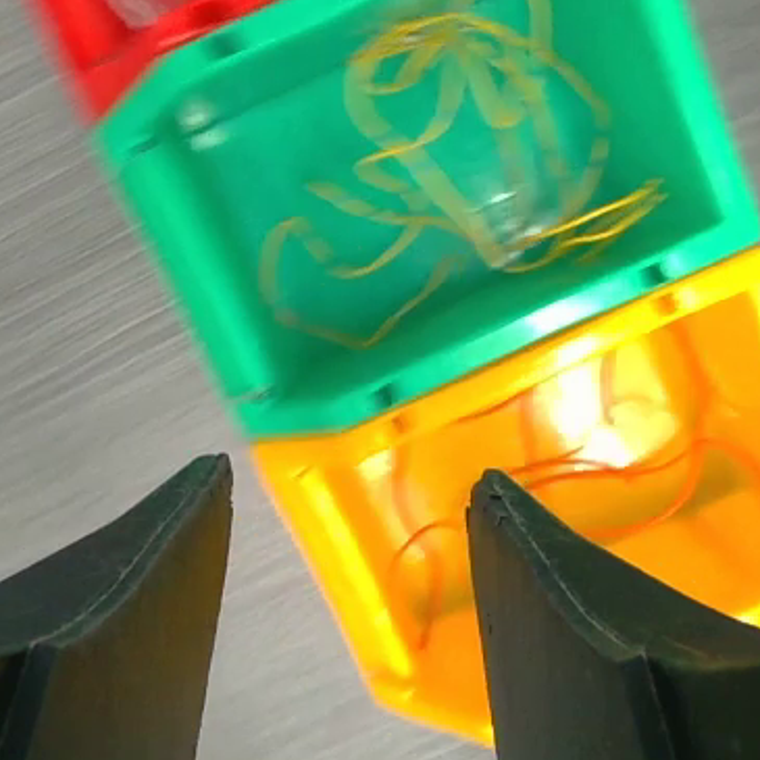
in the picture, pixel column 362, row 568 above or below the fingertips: below
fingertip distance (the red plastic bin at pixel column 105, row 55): 187mm
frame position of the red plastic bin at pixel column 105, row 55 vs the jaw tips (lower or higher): higher
